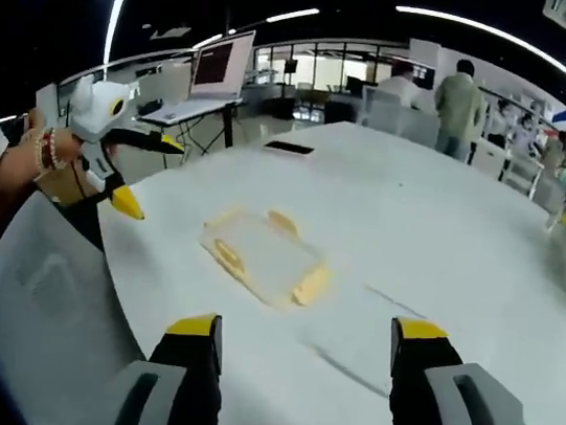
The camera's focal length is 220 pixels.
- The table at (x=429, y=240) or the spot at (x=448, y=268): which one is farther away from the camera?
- The table at (x=429, y=240)
